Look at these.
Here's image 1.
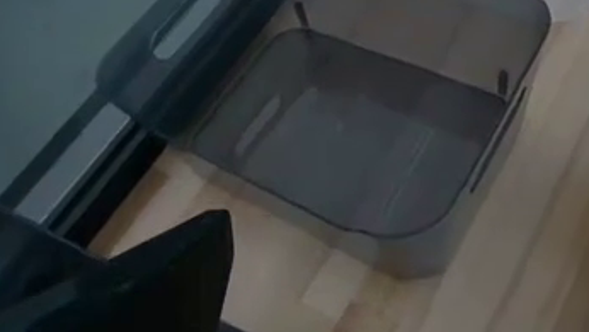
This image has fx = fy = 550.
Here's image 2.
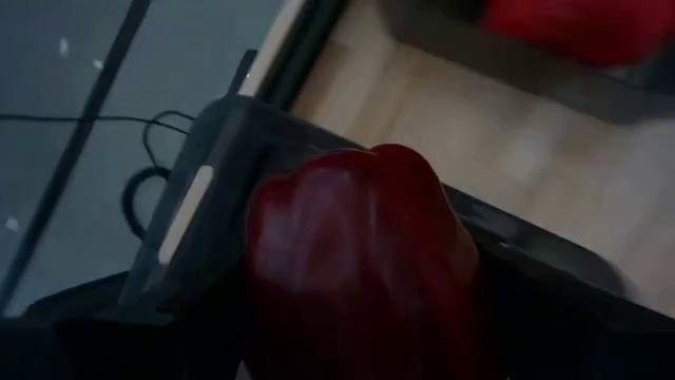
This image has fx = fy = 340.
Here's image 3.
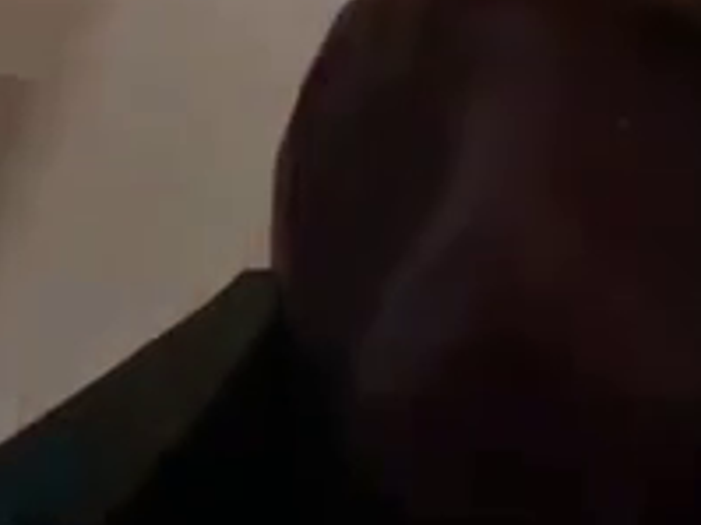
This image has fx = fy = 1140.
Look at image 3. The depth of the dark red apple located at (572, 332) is 8.4 cm.
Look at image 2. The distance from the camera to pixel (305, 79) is 22.9 cm.
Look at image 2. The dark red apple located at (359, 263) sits 7.3 cm from the camera.
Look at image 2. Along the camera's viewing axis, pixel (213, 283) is 7.2 cm out.
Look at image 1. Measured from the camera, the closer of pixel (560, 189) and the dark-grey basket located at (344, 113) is pixel (560, 189).
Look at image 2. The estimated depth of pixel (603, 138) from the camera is 19.4 cm.
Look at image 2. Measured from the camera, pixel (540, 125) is 20.1 cm away.
